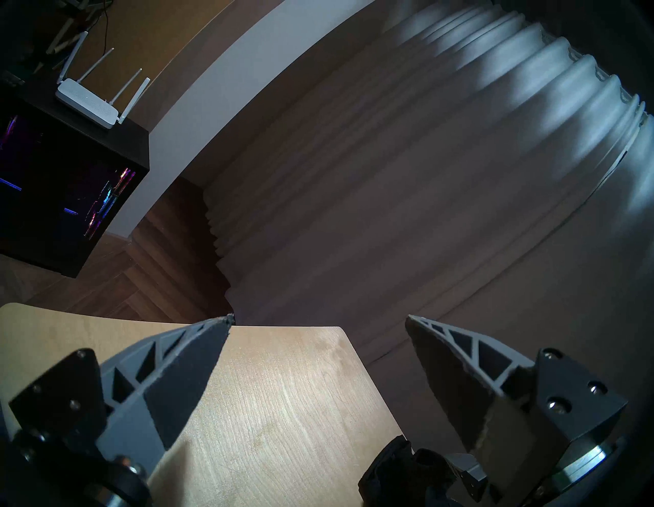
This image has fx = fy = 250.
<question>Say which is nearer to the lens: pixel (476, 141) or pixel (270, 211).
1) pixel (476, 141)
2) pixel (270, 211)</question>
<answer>1</answer>
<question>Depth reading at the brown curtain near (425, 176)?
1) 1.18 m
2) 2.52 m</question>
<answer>1</answer>
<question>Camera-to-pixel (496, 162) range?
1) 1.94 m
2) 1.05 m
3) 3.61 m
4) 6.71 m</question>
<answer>2</answer>
